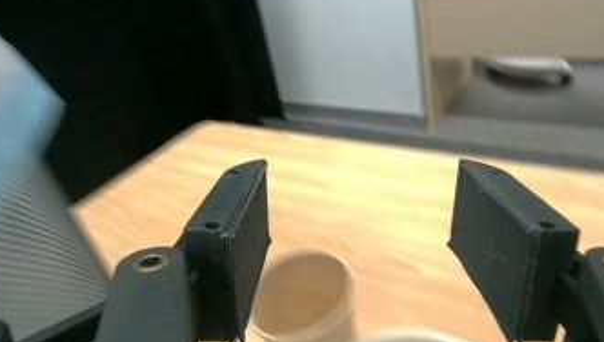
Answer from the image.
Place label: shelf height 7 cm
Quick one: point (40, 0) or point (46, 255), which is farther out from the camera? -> point (40, 0)
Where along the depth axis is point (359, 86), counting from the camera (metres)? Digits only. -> 1.78
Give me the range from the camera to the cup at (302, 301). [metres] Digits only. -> 0.31
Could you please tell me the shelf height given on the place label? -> The shelf height on the label is 7 cm.
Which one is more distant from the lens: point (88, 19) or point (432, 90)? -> point (432, 90)
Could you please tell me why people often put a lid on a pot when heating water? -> A lid keeps the heat in, so the water boils sooner.
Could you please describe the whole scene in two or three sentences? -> Two black gripper jaws reach over a light wooden table, with a pale cup and the rim of another pale round object near the bottom. A blurry grey and bluish ribbed object is at the left edge. Behind the table are a black curtain-like surface, a pale wall and a grey floor.
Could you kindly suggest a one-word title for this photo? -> Gripper
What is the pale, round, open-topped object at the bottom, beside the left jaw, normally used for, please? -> Holding drinks
